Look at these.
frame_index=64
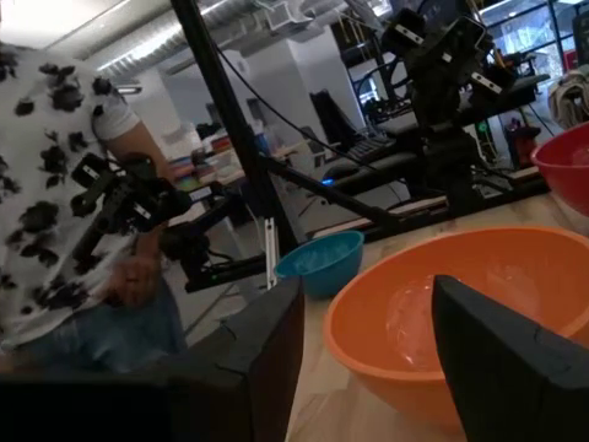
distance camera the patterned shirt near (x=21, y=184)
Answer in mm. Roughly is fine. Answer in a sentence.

Measured from the camera, the patterned shirt near (x=21, y=184) is 727 mm away.

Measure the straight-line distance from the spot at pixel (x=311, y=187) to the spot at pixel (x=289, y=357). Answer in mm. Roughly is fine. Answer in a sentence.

distance from the spot at pixel (x=311, y=187) to the spot at pixel (x=289, y=357) is roughly 674 mm

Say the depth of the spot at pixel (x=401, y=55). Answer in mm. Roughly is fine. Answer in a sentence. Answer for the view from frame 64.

Judging by eye, the spot at pixel (x=401, y=55) is 558 mm from the camera.

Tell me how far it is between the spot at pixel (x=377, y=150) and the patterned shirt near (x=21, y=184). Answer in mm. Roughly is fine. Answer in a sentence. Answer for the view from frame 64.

A straight line from the spot at pixel (x=377, y=150) to the patterned shirt near (x=21, y=184) would be 781 mm long.

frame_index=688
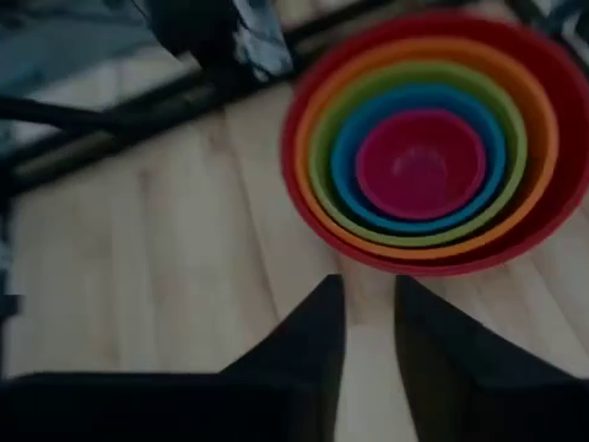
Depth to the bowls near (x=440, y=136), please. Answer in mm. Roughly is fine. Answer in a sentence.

Relative to the camera, the bowls near (x=440, y=136) sit at a depth of 367 mm.

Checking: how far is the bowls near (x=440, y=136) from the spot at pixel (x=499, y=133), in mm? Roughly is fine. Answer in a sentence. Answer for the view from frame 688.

The distance separating the bowls near (x=440, y=136) and the spot at pixel (x=499, y=133) is roughly 58 mm.

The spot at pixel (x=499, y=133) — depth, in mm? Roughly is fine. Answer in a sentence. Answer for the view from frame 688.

From where the picture was taken, the spot at pixel (x=499, y=133) is about 320 mm away.

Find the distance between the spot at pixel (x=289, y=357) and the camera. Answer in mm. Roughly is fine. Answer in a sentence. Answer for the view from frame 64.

Measured from the camera, the spot at pixel (x=289, y=357) is 89 mm away.

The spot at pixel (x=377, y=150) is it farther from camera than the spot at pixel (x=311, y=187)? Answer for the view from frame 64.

yes

